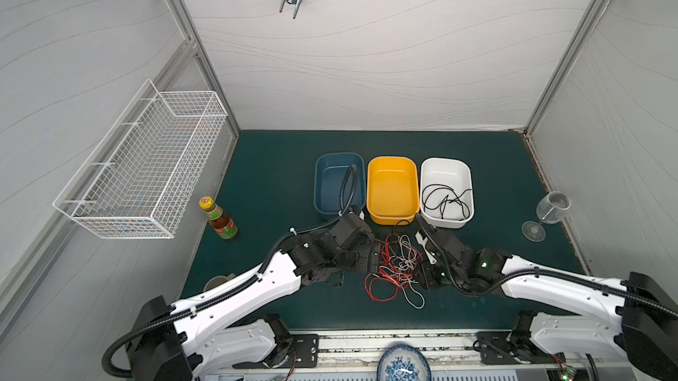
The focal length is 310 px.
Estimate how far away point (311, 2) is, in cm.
87.5
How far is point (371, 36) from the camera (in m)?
0.947
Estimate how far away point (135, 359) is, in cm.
42.6
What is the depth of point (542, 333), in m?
0.616
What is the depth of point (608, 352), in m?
0.501
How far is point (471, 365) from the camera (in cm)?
74.0
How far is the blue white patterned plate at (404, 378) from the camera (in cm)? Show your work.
Actual size ≈ 12.2 cm
Opposite edges: (376, 378), (431, 378)
Size in pixels = 431 − 376 = 55 px
Depth = focal length × actual size / size in pixels = 310 × 12.2 / 55 = 68.8 cm
